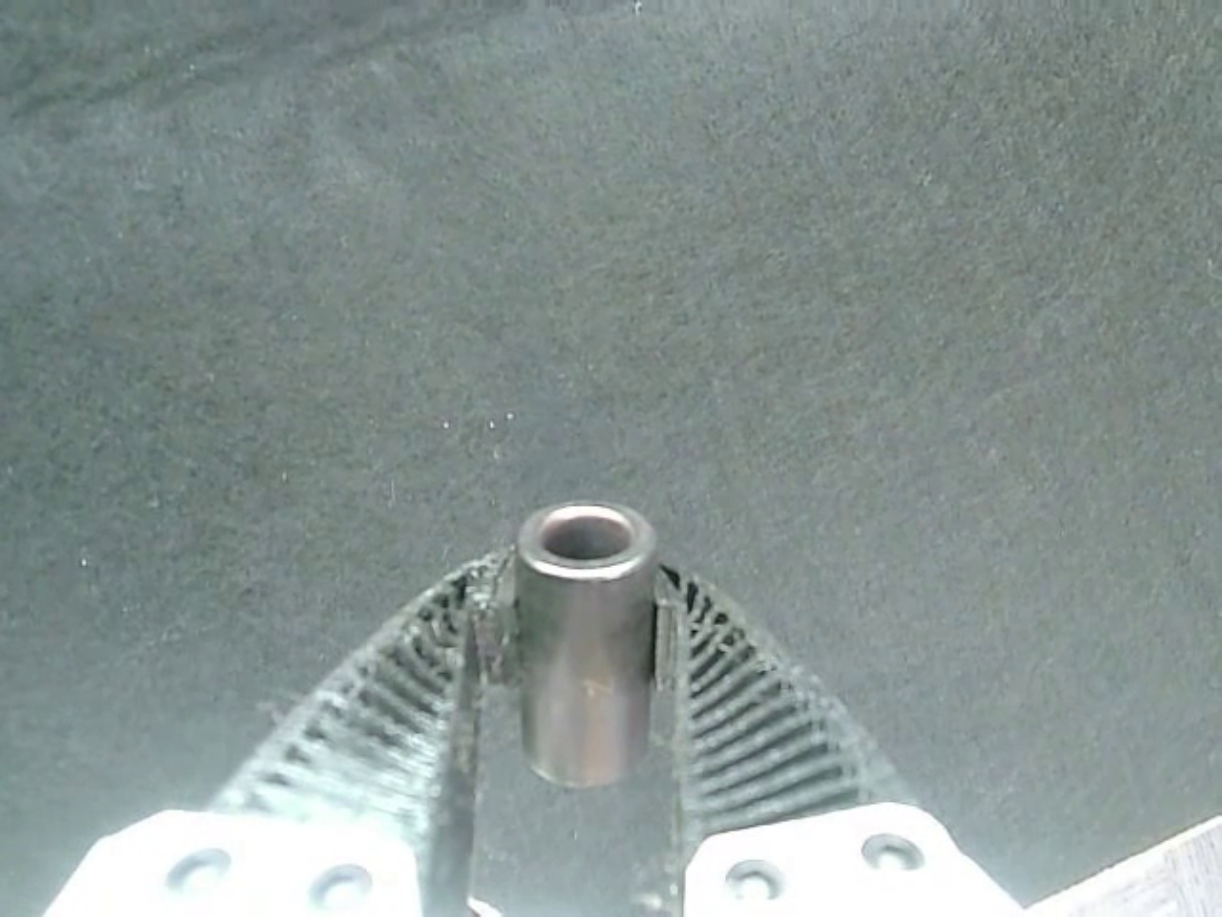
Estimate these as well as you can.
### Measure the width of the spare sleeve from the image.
Approx. 2 centimetres.

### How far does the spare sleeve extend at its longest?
Approx. 4 centimetres.

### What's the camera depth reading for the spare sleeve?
Approx. 12 centimetres.

